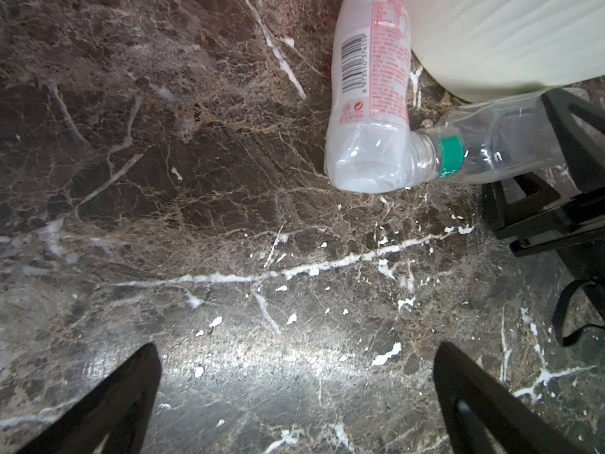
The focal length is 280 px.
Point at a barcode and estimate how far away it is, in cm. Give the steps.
Location: (353, 47)
Edges: (354, 36), (354, 88)
Apparent size = 88 − 36 = 52 px
Real size ≈ 3.5 cm
Depth = focal length × real size / apparent size = 280 × 3.5 / 52 = 18.8 cm
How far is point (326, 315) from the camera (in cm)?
21.6
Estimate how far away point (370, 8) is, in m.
0.184
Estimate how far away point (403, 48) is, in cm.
18.4
